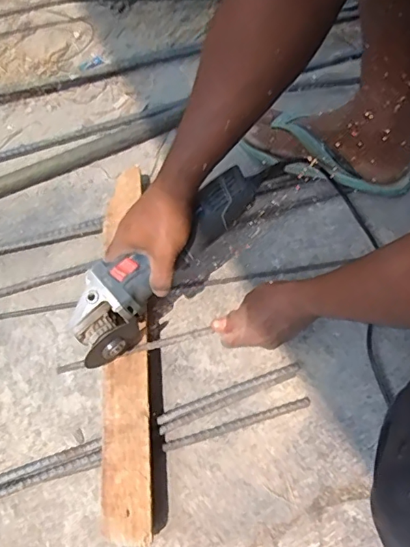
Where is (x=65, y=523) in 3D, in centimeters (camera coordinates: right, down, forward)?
(-16.6, 30.0, 57.1)

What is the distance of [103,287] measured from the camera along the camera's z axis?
558mm

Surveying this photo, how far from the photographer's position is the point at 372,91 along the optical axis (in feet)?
2.169

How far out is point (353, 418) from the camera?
635 mm

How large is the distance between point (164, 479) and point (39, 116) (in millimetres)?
612

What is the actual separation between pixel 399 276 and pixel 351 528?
0.345m

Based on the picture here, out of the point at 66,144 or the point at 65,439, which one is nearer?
the point at 65,439

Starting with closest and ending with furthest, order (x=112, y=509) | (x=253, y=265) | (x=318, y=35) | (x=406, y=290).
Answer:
(x=406, y=290) < (x=318, y=35) < (x=112, y=509) < (x=253, y=265)

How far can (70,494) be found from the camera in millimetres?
588

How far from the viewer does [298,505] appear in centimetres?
58.3

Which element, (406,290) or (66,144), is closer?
(406,290)

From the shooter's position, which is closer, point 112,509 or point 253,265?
point 112,509

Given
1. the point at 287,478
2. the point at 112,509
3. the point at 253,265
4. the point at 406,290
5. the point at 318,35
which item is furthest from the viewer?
the point at 253,265

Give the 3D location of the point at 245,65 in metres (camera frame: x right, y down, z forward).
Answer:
(0.035, -0.180, 0.470)

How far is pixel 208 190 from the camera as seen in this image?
1.946 feet

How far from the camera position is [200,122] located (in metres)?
0.499

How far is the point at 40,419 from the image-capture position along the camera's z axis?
2.067 ft

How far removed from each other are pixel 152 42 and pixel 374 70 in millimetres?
448

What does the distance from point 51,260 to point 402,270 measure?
0.512m

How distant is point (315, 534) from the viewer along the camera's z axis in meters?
0.570

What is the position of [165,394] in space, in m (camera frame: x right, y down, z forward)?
(-0.052, 0.161, 0.642)

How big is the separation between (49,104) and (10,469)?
586 mm

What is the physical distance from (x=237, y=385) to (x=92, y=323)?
20.2cm
